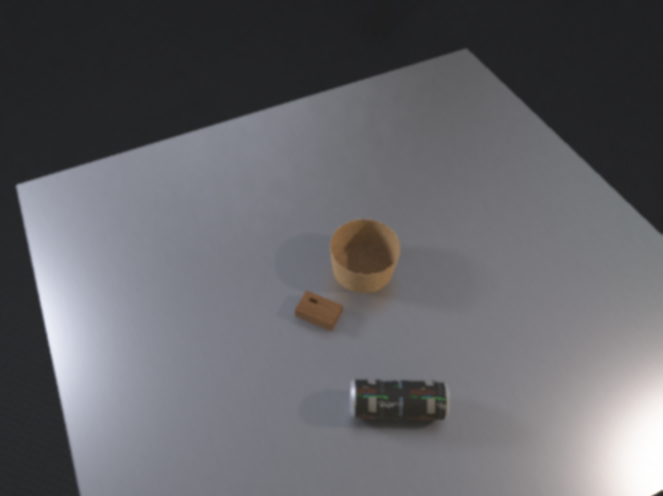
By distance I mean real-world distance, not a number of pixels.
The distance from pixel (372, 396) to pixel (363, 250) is 28.9 cm.
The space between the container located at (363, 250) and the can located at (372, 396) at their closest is 16.1 cm.
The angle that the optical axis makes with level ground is 54°.
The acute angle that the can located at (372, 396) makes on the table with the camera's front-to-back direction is 90°.
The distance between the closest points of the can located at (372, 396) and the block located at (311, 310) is 9.7 cm.
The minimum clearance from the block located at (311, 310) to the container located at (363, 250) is 4.0 cm.
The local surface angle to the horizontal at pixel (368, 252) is 1°.
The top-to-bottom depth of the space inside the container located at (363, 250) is 5.9 cm.
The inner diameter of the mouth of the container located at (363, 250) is 11.0 cm.
